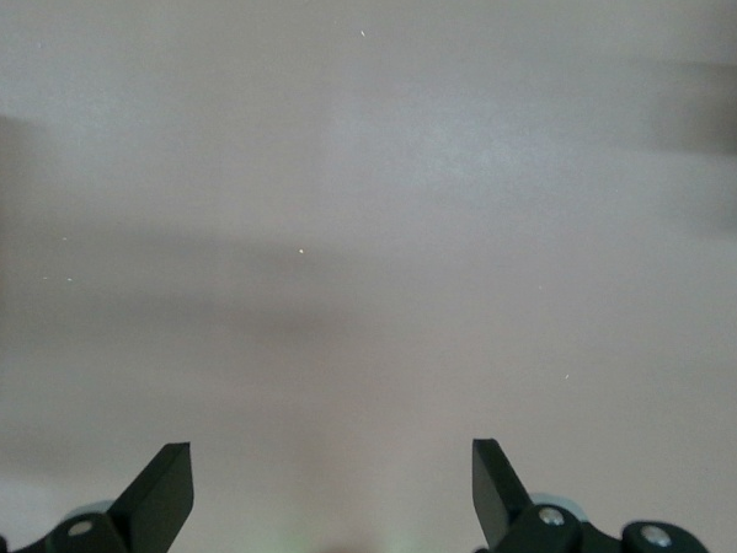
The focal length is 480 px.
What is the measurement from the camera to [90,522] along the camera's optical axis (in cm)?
10.5

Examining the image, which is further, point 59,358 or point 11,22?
point 59,358

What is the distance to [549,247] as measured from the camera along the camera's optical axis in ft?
1.99

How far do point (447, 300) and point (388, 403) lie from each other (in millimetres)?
164

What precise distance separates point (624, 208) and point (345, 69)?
38.7 centimetres

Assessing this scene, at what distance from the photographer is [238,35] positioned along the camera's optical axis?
0.57 meters

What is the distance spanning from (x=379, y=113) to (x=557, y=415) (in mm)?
465

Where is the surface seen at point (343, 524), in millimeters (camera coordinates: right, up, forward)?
(-36, -360, 686)

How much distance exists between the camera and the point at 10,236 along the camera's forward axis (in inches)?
24.46

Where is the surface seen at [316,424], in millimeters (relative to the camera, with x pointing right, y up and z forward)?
(-72, -206, 659)

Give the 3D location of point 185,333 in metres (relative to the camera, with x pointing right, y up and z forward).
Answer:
(-0.247, -0.077, 0.640)

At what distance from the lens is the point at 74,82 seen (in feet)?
1.91

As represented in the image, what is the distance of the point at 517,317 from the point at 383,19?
0.41m

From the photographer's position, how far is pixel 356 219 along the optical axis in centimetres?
60.6

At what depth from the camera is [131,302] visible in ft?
2.08

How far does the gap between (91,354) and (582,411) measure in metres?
0.68

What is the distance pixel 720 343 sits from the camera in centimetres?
62.3

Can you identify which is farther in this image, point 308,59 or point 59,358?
point 59,358

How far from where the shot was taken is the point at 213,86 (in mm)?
581

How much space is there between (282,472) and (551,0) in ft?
2.30
